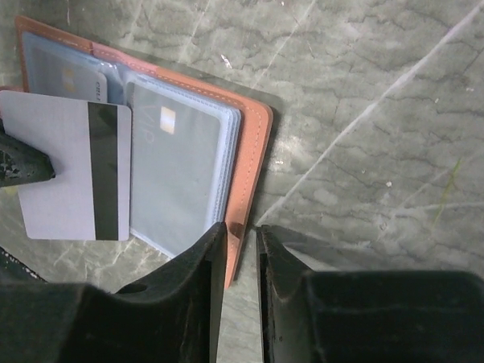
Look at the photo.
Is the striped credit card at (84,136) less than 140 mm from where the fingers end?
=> Yes
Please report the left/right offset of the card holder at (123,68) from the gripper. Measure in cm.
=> 5.8 cm to the left
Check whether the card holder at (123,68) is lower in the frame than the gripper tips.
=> No
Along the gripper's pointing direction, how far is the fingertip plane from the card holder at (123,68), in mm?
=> Around 55 mm
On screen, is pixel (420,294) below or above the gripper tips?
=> Below
